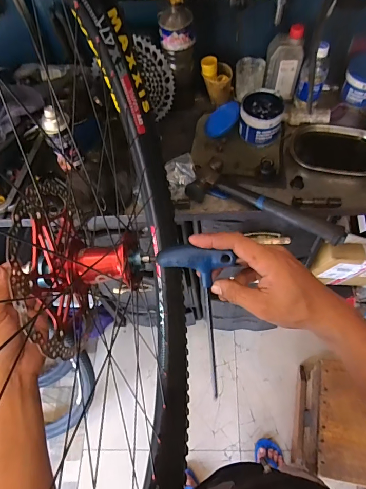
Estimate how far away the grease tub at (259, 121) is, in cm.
82.5
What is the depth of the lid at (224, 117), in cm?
86.2
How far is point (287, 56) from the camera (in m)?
0.809
